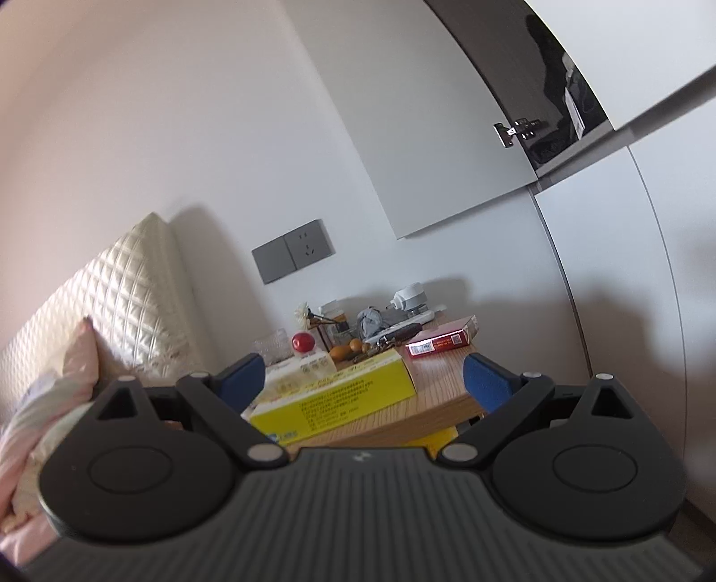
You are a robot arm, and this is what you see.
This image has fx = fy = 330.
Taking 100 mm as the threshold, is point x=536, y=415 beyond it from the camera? no
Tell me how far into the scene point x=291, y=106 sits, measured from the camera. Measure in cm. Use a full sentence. The z-distance from the camera to point x=291, y=106 is 71.3 cm.
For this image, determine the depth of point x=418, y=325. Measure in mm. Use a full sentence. The z-distance from the camera to point x=418, y=325 is 546 mm.
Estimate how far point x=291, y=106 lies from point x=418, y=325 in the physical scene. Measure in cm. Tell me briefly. Straight-line distance, point x=418, y=325 to point x=291, y=106: 57.8 cm.
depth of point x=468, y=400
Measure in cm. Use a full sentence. The z-distance from the camera to point x=468, y=400 is 24.6 cm.
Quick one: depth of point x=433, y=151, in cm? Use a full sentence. Point x=433, y=151 has a depth from the camera of 65.8 cm.
